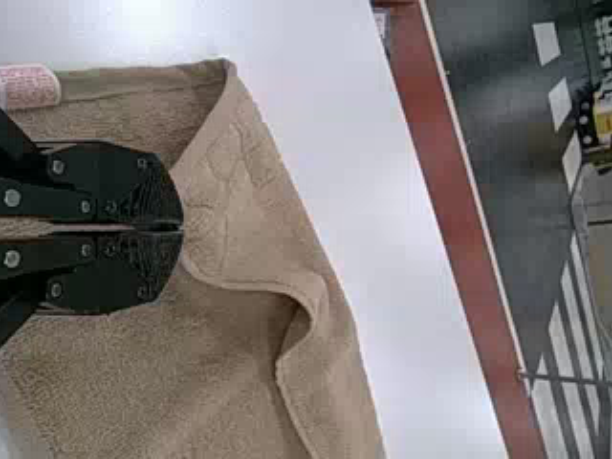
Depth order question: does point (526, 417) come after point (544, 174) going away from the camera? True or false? False
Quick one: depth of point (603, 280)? Roughly 6.70m from the viewpoint.
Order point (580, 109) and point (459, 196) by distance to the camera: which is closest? Point (459, 196) sits closer.
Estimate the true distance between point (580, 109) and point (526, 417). Roughly 6.59m in a straight line.
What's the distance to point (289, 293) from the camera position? It's roughly 0.29m from the lens.
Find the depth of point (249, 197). That's 0.29m.
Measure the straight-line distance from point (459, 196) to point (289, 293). 2.66m
